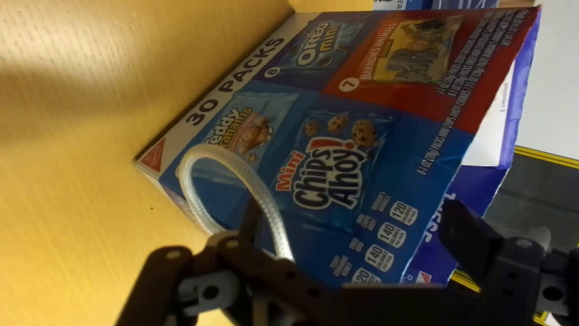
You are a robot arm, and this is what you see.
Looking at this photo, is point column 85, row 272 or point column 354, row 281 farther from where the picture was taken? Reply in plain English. That would be point column 85, row 272.
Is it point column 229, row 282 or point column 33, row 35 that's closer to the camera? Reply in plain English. Point column 229, row 282 is closer to the camera.
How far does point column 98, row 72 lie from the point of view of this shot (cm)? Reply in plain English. The depth is 24.4 cm.
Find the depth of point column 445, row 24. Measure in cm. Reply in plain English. Roughly 25.1 cm from the viewpoint.
